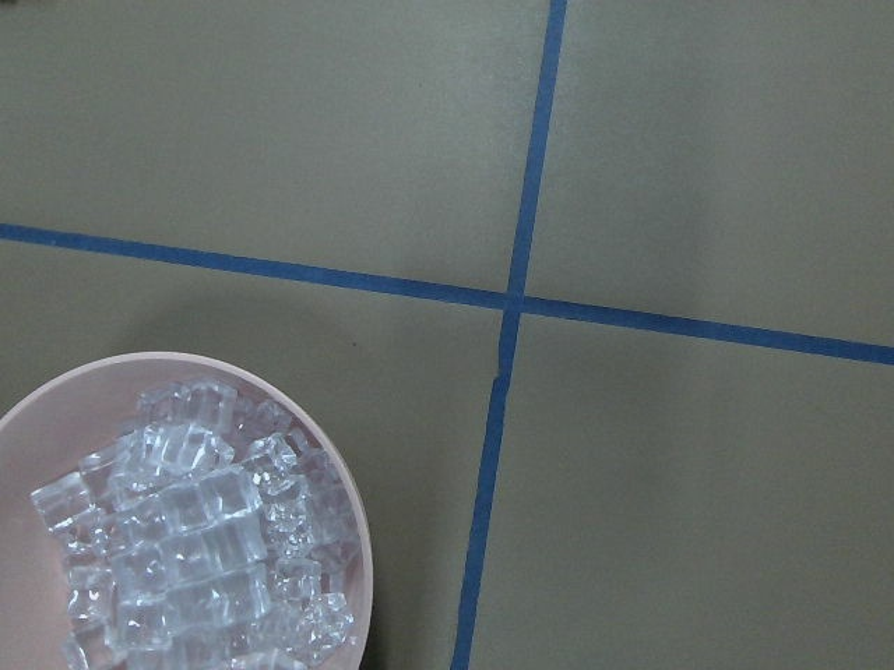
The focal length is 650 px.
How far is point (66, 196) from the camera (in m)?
0.410
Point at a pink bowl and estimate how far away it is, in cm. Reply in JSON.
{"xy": [76, 412], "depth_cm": 32.1}
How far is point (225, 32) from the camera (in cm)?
41.3
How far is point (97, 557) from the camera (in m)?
0.338
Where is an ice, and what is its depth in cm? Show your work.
Location: (63, 499)
Edges: (53, 481), (71, 518)
Size in pixels = sqrt((71 - 53)**2 + (518 - 481)**2) = 41 px
Real size ~ 2.1 cm
Distance = focal length * real size / size in pixels = 650 * 2.1 / 41 = 33.3 cm
